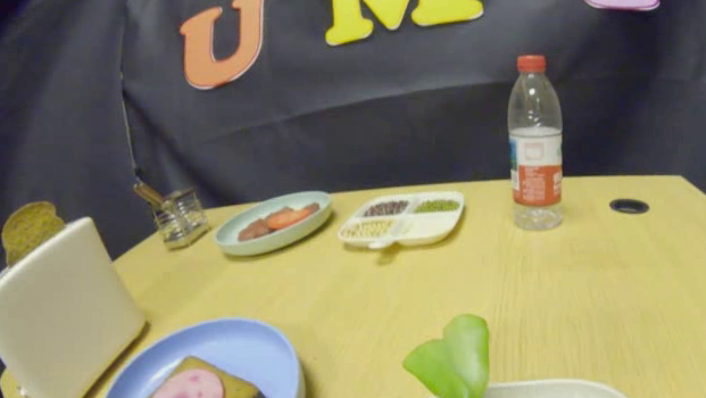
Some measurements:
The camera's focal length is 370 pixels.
**Say the depth of the point at 251,28.**
The point at 251,28 sits about 834 mm away.

**The blue plate at pixel 244,353 — depth?**
The depth is 288 mm.

**Now determine: the point at 702,208 or the point at 599,390, which is farther from the camera?**
The point at 702,208 is deeper.

**Guess how far the point at 600,281 is from the lens.**
Roughly 272 mm from the viewpoint.

**What's the depth of the point at 212,325 in this frame?**
Close to 311 mm.

**how far the point at 600,281 from the blue plate at pixel 244,353**
About 337 mm apart.

**Please report the distance between the lens and the point at 212,396.**
Depth: 219 mm.

**Looking at this photo, what's the depth of the point at 350,86?**
Approximately 784 mm.

